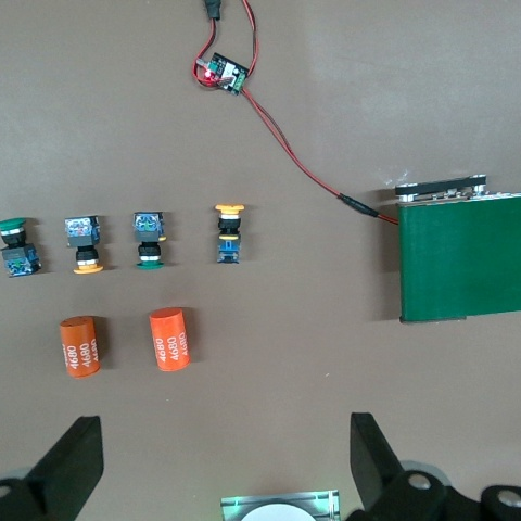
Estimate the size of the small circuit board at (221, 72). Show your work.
Actual span ≈ 5.1 cm
Endpoints: (207, 65), (243, 83)
Span in the image = sqrt((243 - 207)^2 + (83 - 65)^2) = 40 px
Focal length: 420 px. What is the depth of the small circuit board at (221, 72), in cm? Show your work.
Distance from the camera = focal length * actual span / span in the image = 420 * 5.1 / 40 = 53.5 cm
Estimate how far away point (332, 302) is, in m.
0.613
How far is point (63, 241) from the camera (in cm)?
60.2
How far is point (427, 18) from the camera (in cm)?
52.4
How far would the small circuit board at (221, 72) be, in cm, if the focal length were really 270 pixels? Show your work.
Distance from the camera = focal length * actual span / span in the image = 270 * 5.1 / 40 = 34.4 cm
